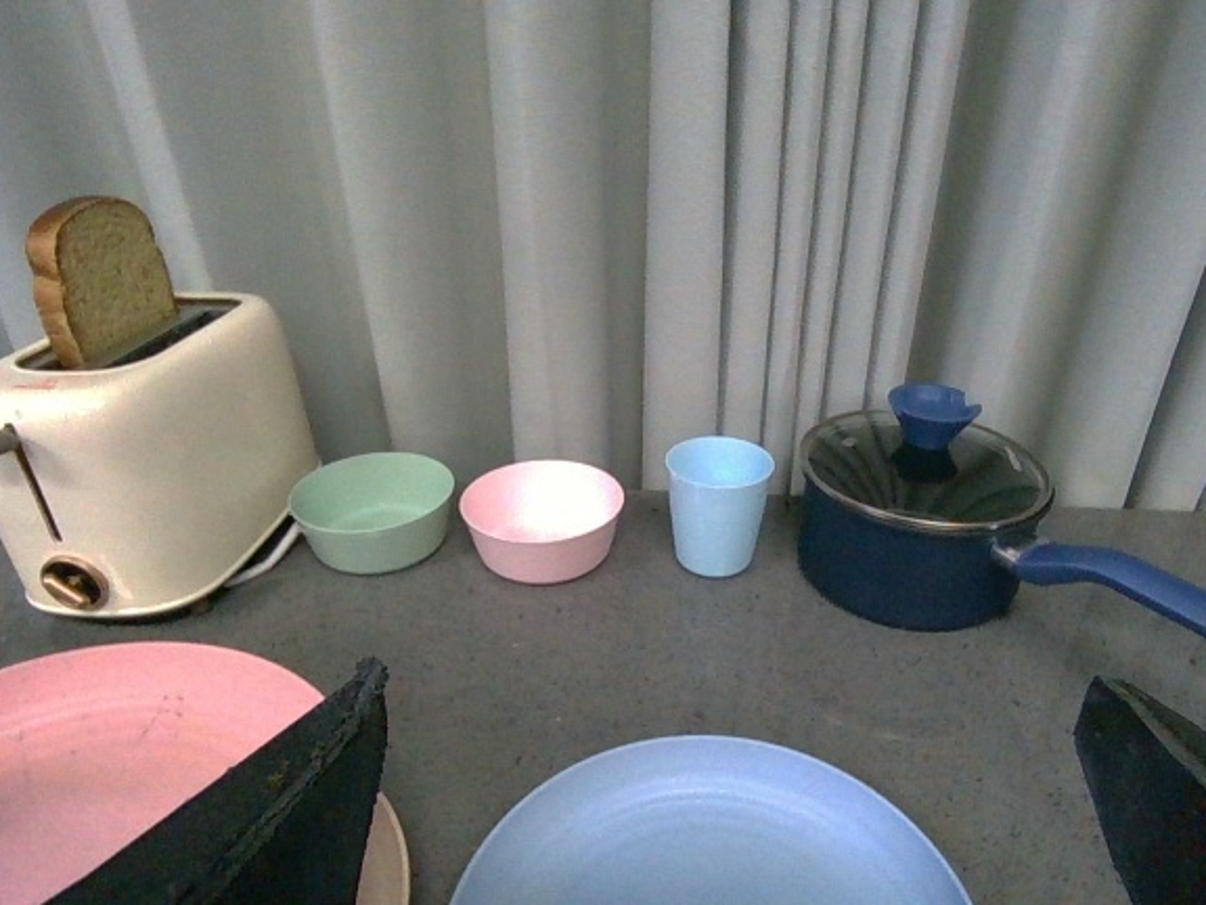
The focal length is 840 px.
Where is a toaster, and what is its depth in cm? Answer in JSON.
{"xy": [143, 472], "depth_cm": 48.8}
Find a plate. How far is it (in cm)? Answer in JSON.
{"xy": [687, 870], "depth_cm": 38.7}
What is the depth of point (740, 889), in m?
0.380
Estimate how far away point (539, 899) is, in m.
0.369
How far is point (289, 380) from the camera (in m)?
0.626
